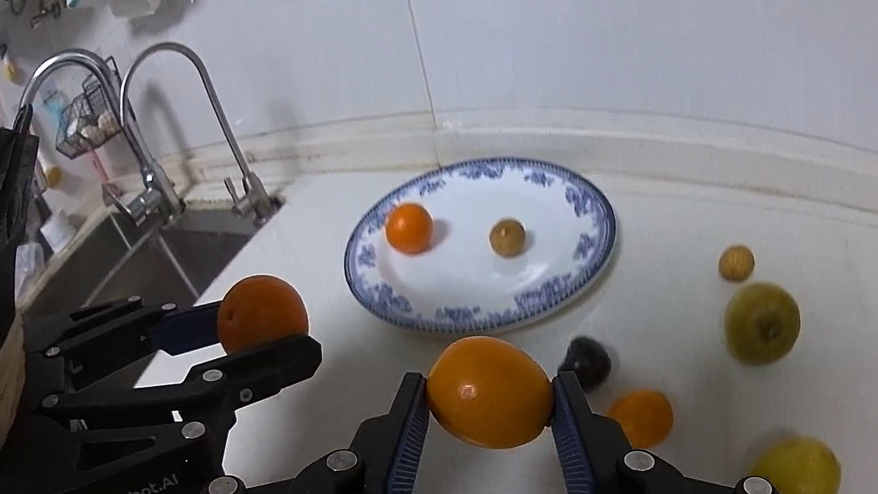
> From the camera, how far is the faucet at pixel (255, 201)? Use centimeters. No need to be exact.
about 43 cm
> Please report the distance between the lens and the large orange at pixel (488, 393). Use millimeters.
about 104 mm
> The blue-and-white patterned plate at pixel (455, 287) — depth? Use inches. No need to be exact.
about 11 in
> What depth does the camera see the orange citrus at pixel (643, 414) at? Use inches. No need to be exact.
about 7 in
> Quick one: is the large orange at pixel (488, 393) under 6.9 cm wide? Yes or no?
yes
